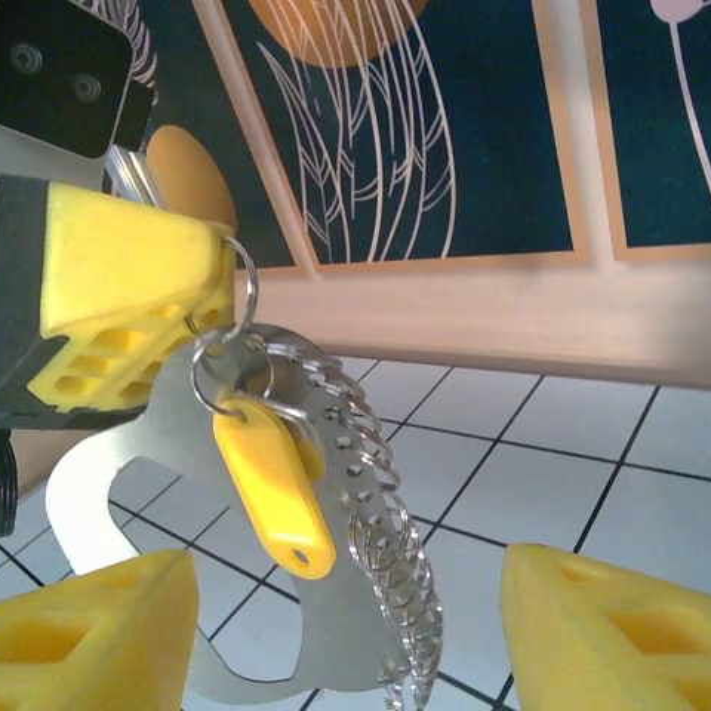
### How broad is the yellow key tag? Tell me briefly.
Just about 1.9 cm.

### What distance is the yellow key tag from the camera at? Tell me briefly.
12.6 cm or so.

